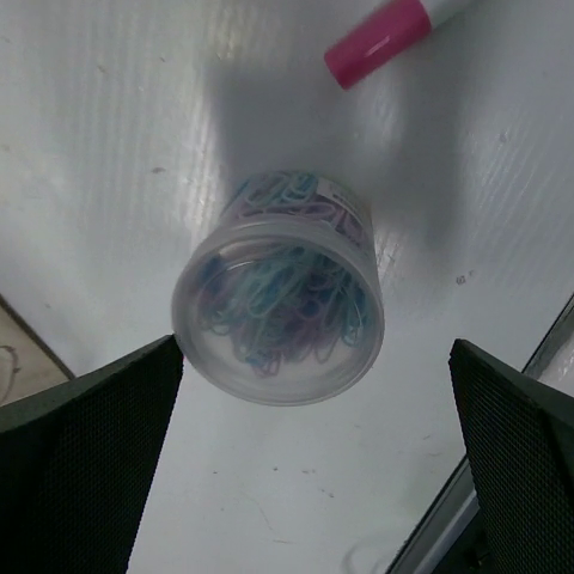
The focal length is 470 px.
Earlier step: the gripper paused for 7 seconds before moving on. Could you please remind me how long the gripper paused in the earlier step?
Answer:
The gripper paused for 7 seconds.
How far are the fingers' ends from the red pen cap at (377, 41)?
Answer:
About 9.2 cm.
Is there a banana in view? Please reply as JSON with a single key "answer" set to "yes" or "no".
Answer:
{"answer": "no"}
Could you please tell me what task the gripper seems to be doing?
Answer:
Reaching for a container of paper clips
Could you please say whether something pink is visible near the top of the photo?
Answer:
Yes, something pink is visible near the top of the photo.
